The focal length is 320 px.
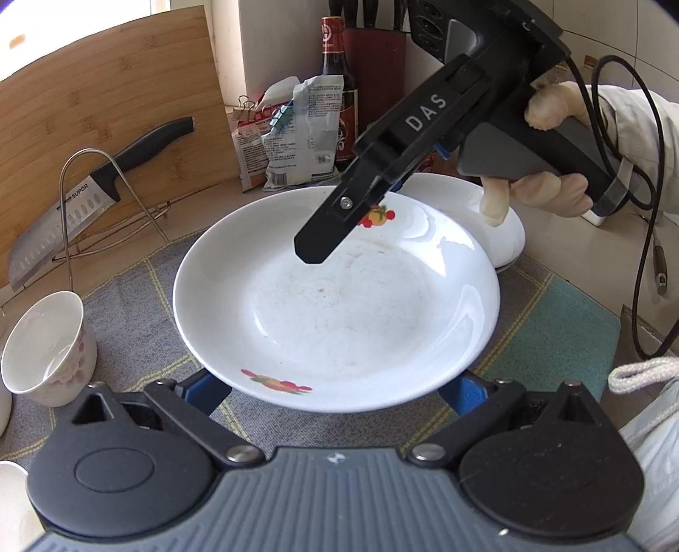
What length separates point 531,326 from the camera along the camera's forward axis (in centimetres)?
24.0

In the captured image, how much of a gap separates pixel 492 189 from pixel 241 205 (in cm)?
32.6

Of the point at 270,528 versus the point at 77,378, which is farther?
the point at 77,378

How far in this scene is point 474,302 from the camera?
14.8cm

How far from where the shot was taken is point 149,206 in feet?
1.007

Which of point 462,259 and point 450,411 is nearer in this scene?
point 462,259

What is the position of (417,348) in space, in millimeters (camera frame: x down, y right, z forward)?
(32, 41, 153)

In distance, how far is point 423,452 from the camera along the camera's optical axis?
6.0cm

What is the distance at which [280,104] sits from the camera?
16.00 inches

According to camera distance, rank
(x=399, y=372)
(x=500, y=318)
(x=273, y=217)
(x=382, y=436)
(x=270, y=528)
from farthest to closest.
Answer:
(x=500, y=318)
(x=273, y=217)
(x=382, y=436)
(x=399, y=372)
(x=270, y=528)

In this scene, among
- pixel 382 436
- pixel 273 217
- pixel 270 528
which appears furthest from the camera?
pixel 273 217

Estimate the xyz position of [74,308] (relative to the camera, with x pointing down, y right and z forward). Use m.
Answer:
(0.021, -0.229, 0.205)

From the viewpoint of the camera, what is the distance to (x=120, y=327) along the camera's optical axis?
0.243 metres

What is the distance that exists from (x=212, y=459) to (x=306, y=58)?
0.553m

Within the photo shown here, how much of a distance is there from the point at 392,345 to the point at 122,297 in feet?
0.901

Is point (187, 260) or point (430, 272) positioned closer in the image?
point (187, 260)

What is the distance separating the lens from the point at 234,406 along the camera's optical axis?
0.198 metres

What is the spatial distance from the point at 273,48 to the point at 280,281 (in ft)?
1.377

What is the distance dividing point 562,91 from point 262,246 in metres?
0.214

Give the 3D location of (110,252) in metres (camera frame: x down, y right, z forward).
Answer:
(-0.043, -0.296, 0.335)

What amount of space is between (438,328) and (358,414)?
0.082 metres

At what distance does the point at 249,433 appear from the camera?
18.4 centimetres

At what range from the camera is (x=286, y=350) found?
0.158 m
